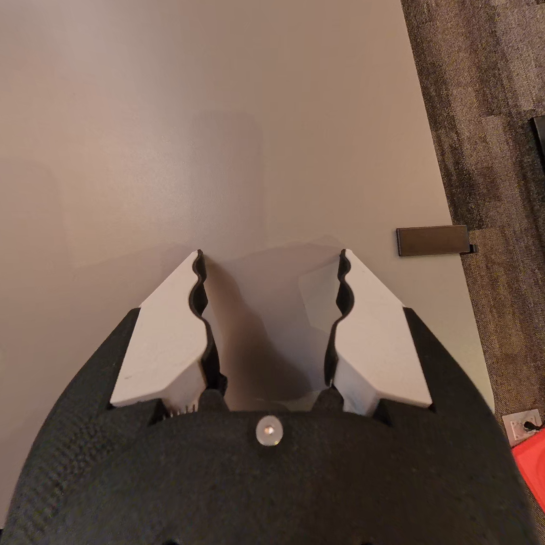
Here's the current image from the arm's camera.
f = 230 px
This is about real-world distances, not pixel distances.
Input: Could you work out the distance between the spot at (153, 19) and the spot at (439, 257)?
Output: 0.255 metres.
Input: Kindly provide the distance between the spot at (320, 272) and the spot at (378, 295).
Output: 0.055 metres.
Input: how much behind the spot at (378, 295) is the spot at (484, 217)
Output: 0.907 metres.
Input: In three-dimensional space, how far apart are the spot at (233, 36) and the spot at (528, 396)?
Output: 1.506 metres.
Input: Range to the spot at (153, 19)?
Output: 0.159 metres.
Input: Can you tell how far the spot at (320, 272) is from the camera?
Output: 0.147 metres.
